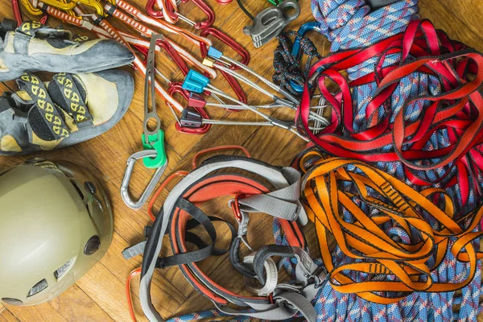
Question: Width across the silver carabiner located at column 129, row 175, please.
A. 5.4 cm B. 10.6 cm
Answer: A. 5.4 cm

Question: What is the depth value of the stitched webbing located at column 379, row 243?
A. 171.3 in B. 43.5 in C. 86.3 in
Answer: B. 43.5 in

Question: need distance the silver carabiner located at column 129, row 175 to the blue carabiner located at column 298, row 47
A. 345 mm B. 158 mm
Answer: A. 345 mm

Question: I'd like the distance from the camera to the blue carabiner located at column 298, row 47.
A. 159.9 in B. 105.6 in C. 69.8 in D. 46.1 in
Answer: D. 46.1 in

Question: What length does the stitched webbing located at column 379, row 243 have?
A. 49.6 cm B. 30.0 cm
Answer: B. 30.0 cm

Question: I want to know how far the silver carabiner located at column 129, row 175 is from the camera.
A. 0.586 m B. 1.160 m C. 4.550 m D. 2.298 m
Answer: B. 1.160 m

